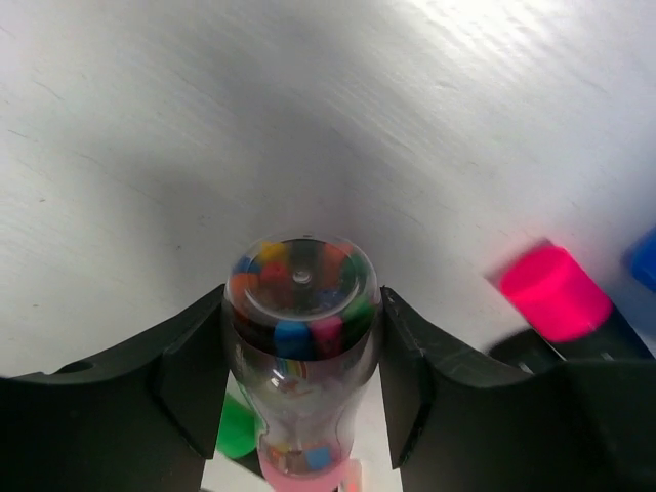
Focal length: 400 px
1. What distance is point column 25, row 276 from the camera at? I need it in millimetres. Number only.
162
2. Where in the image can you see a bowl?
not in this picture
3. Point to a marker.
column 557, row 293
